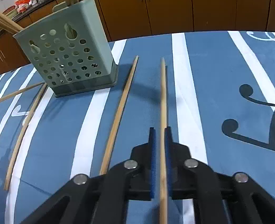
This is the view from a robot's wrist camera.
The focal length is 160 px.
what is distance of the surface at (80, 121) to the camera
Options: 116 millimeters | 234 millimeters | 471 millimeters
234 millimeters
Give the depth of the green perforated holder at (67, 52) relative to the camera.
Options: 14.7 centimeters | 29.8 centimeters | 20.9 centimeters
20.9 centimeters
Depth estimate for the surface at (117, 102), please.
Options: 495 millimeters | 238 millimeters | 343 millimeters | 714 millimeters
238 millimeters
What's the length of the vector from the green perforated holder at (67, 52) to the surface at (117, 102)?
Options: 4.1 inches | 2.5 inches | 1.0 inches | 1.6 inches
4.1 inches
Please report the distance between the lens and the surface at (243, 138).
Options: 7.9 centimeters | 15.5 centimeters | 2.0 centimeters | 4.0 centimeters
15.5 centimeters
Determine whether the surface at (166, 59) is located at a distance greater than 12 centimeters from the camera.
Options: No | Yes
Yes
